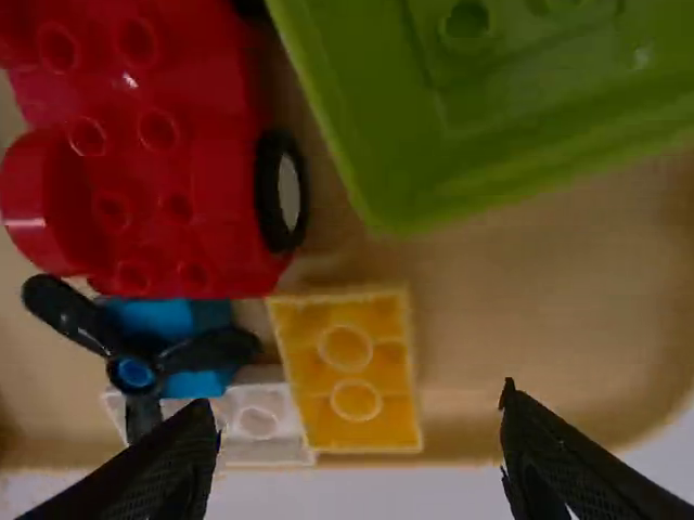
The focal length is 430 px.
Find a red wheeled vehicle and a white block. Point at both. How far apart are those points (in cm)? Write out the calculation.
Red wheeled vehicle: pixel (206, 195), depth: about 8.1 cm
White block: pixel (260, 417), depth: about 12.9 cm
Gap across the image: about 6.0 cm
Depth gap = 12.9 - 8.1 = 4.8 cm
Straight-line distance = sqrt(gap across the image^2 + depth gap^2) = sqrt(6.0^2 + 4.8^2) = 7.7 cm
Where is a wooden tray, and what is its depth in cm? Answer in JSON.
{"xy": [542, 293], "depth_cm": 11.2}
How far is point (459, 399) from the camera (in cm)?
12.9
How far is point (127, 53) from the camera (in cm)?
7.7
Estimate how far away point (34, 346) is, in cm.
14.6
